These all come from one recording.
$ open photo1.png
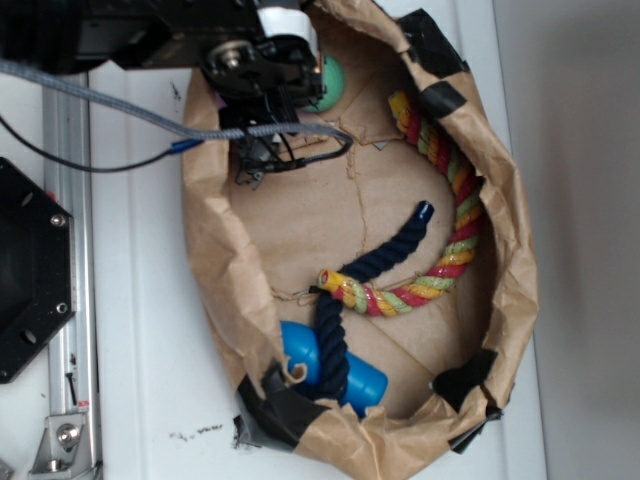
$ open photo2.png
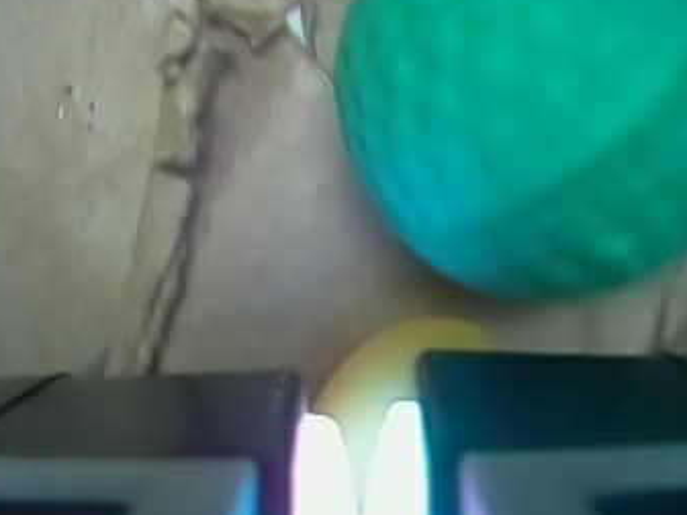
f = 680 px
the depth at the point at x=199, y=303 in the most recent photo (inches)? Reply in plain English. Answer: 4.8 inches.
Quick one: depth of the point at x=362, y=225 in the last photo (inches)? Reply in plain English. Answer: 4.9 inches from the camera.
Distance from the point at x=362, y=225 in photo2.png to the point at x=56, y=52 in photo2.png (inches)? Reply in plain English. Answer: It's about 2.5 inches.
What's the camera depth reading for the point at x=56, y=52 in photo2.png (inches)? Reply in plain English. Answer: Close to 4.5 inches.
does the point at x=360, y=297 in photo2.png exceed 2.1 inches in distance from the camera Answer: Yes.
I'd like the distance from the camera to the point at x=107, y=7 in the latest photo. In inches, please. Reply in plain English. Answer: Approximately 4.6 inches.
